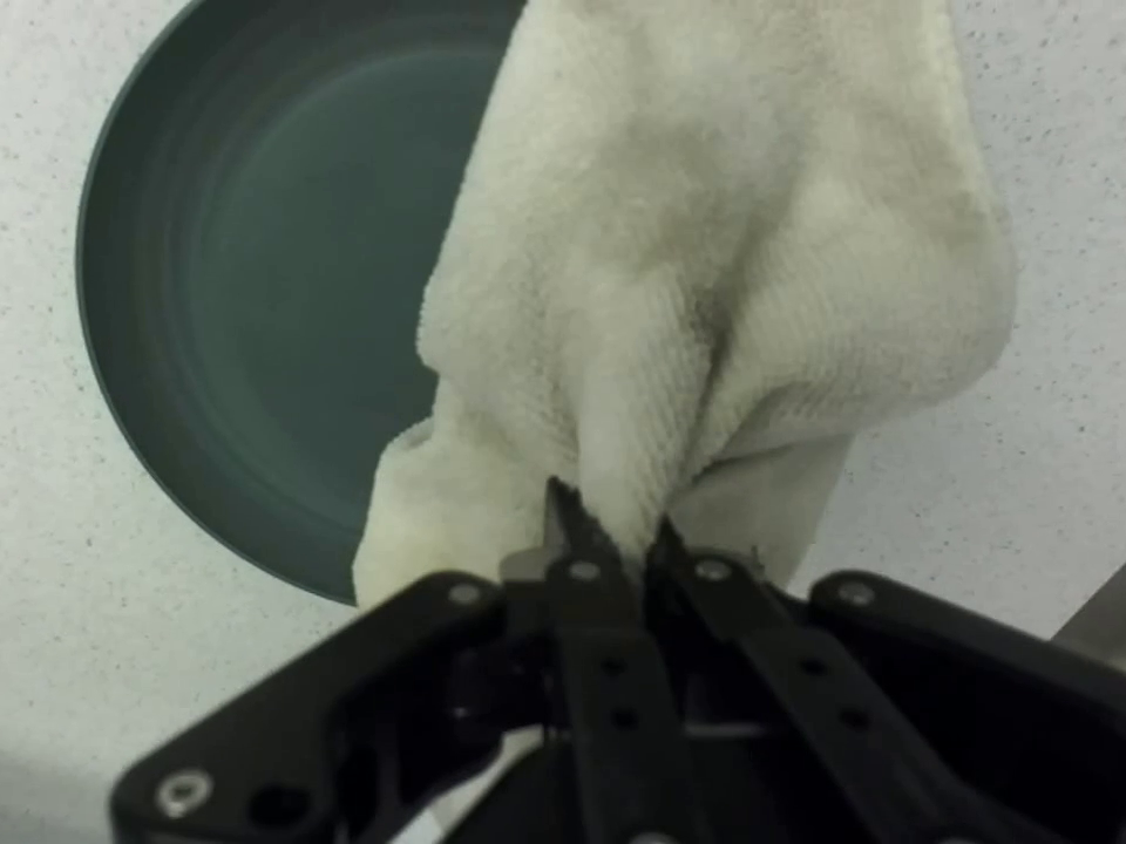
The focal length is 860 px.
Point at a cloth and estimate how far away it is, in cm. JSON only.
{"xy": [720, 288], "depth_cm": 15.4}
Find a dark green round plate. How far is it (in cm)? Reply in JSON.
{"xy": [287, 138], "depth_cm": 29.3}
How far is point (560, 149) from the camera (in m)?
0.156
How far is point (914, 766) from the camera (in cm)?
8.0
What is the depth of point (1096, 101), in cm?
28.5
